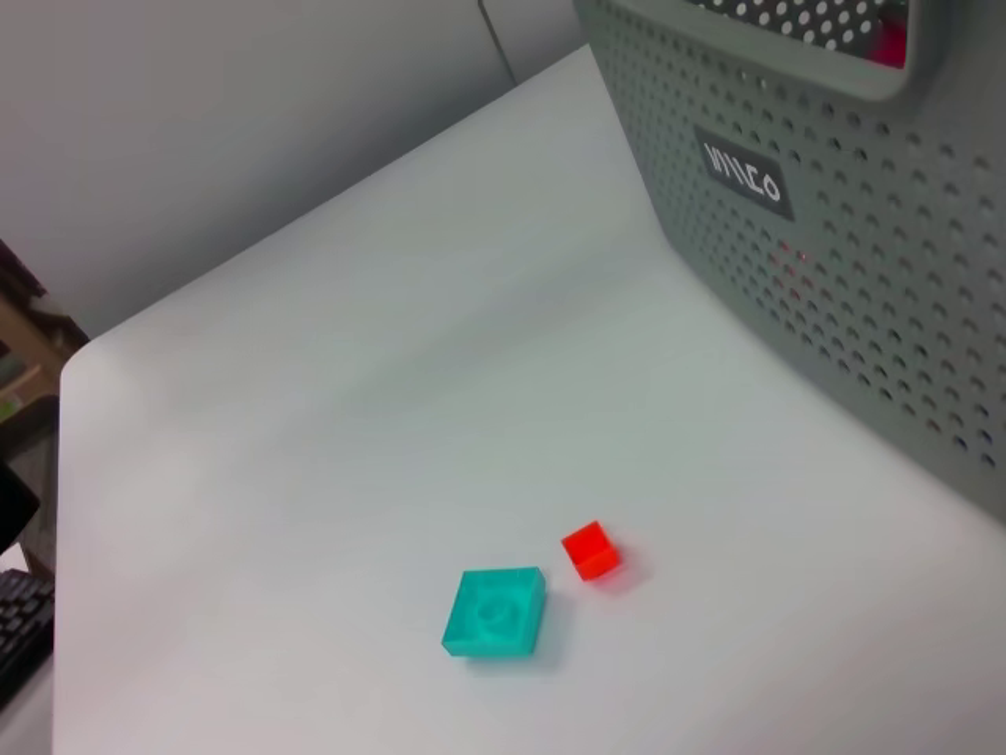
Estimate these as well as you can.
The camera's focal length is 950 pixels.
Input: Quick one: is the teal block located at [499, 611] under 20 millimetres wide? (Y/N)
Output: N
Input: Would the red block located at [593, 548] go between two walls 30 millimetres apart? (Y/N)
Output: Y
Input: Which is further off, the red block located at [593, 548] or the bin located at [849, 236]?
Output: red block
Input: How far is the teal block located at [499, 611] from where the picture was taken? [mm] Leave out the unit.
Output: 338
